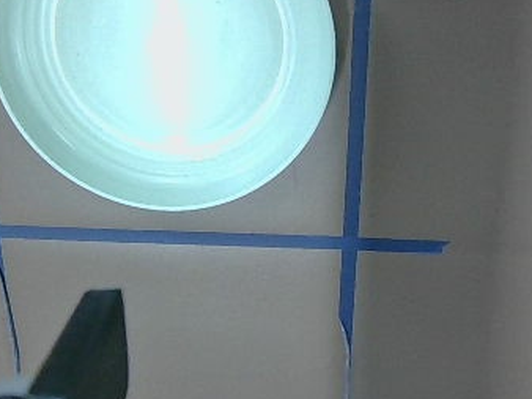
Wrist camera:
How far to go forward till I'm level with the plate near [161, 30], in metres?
Approximately 0.278 metres

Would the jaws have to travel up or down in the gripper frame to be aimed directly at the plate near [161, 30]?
Up

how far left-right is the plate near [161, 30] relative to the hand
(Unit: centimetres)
Left by 9.3 centimetres

